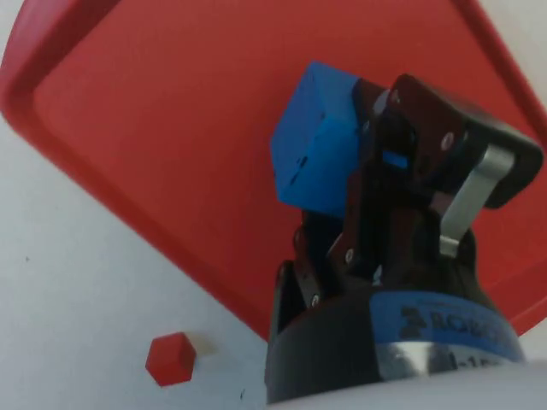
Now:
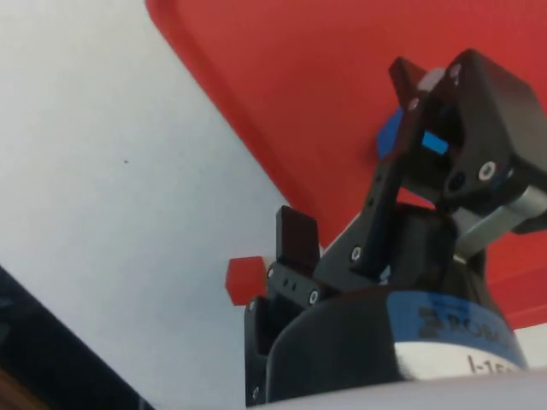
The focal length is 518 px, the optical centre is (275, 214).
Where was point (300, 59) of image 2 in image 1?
[161, 139]
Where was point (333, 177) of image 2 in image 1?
[228, 243]
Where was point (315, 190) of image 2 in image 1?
[215, 259]
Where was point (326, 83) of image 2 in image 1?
[192, 157]
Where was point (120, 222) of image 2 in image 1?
[37, 319]
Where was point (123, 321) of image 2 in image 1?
out of view
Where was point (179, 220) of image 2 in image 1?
[93, 309]
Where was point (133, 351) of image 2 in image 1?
out of view
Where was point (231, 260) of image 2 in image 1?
[153, 341]
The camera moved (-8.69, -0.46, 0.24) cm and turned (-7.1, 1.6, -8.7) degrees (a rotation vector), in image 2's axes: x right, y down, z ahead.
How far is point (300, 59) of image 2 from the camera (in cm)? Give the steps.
Same point in image 1: (161, 139)
Lens distortion: small
With the camera's turn undone = (161, 139) rotated by (7.1, -1.6, 8.7) degrees = (160, 53)
Shift in x = 160 - 300 = -140 px
Pixels from centre = 160 - 275 = -115 px
Depth = (focal length × move right - pixels from centre × move ahead) / shift = (518 × (-8.69) - (-115) × 0.24) / (-140) = (-4501.42 - (-27.6)) / (-140) = -4473.82 / (-140) = 32.0 cm
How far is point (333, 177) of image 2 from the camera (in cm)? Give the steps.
Same point in image 1: (228, 243)
Lens distortion: small
With the camera's turn undone = (228, 243) rotated by (7.1, -1.6, 8.7) degrees = (214, 170)
Shift in x = 214 - 333 = -119 px
Pixels from centre = 214 - 275 = -61 px
Depth = (focal length × move right - pixels from centre × move ahead) / shift = (518 × (-8.69) - (-61) × 0.24) / (-119) = (-4501.42 - (-14.64)) / (-119) = -4486.78 / (-119) = 37.7 cm
